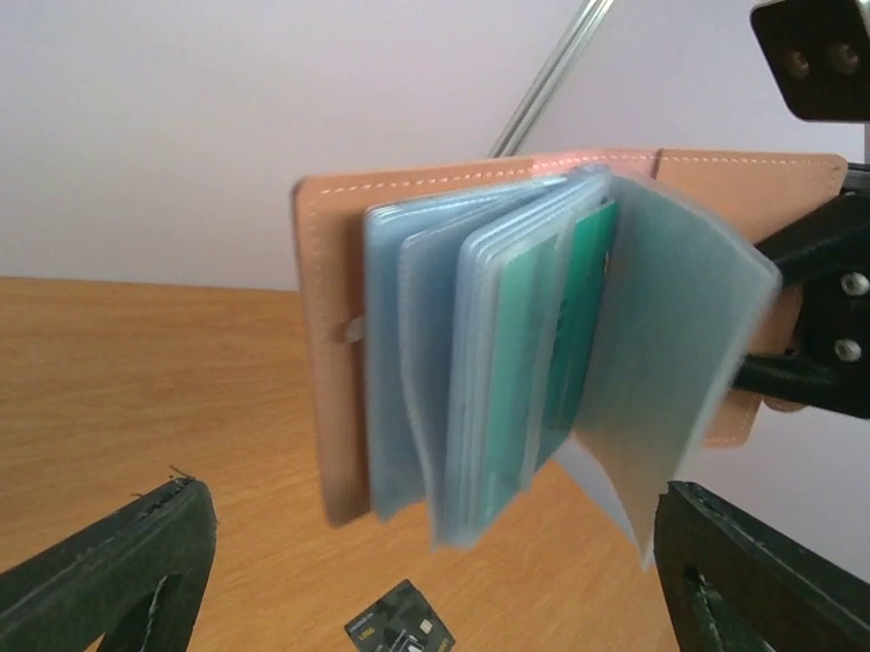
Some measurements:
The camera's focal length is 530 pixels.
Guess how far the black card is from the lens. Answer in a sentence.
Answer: The black card sits about 442 mm away.
